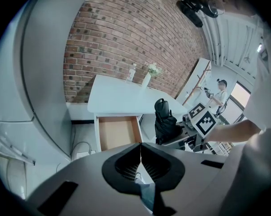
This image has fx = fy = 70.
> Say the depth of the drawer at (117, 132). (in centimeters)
Around 49.0 centimeters.
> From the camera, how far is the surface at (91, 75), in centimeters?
Around 62.2 centimeters.
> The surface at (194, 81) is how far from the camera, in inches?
Around 46.4 inches.
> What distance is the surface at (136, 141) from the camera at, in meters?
Around 0.513 meters.
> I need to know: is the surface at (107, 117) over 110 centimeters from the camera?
Nope.
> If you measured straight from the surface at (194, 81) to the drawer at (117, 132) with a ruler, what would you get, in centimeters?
Around 181.1 centimeters.
